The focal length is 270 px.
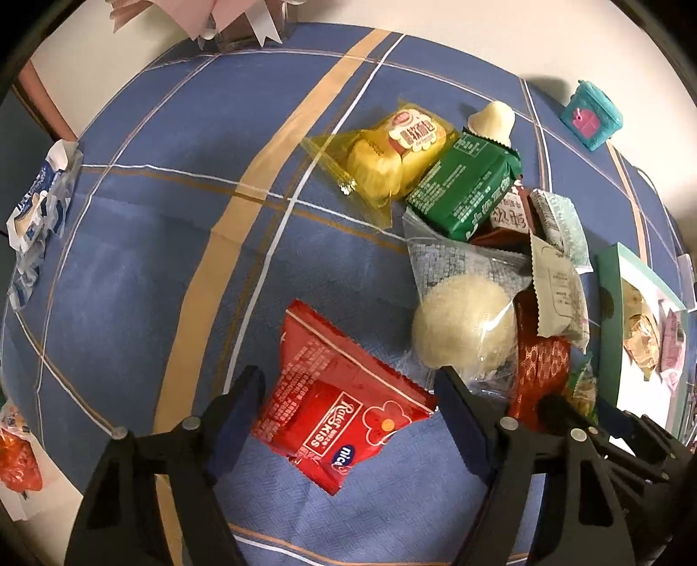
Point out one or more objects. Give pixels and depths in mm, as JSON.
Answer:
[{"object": "red Rose Kiss packet", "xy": [348, 409], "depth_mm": 98}, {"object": "green packet", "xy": [466, 186], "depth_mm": 134}, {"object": "yellow bread packet", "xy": [392, 152], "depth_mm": 127}]

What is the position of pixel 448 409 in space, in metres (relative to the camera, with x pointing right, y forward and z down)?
(0.039, 0.091, 0.042)

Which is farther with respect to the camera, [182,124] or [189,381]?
[182,124]

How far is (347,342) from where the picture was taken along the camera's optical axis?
104mm

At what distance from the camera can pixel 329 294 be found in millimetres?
152

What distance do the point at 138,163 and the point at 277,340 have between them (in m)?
0.225

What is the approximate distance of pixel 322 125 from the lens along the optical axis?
18.5 centimetres

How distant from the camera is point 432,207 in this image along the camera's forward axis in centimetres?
14.4

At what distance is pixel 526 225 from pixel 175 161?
0.279 m

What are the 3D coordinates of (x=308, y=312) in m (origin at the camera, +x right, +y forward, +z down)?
(-0.016, 0.108, 0.006)

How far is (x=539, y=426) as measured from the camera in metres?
0.127

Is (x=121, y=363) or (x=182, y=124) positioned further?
(x=182, y=124)

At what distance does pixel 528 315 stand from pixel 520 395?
52 mm

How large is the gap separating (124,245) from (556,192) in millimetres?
384

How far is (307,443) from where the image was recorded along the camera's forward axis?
3.82 inches

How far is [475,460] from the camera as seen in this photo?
0.065m

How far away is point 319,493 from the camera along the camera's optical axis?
0.411 ft

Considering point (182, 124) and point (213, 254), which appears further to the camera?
point (182, 124)
